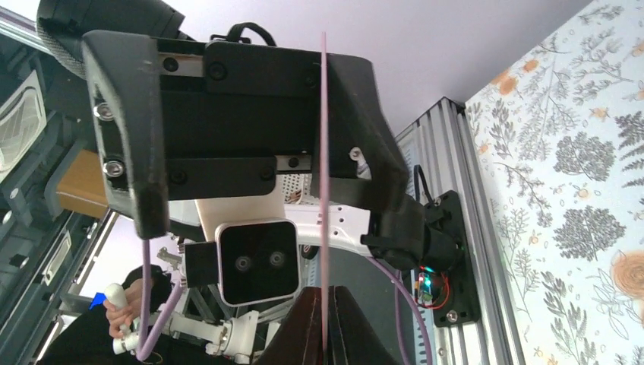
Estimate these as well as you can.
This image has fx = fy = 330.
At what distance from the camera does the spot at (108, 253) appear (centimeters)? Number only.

350.3

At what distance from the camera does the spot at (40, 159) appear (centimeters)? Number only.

326.9

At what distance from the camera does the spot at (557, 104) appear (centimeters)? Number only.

42.0

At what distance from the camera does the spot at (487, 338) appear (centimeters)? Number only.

39.0

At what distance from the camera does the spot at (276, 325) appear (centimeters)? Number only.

92.8

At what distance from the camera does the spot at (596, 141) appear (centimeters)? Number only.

36.3

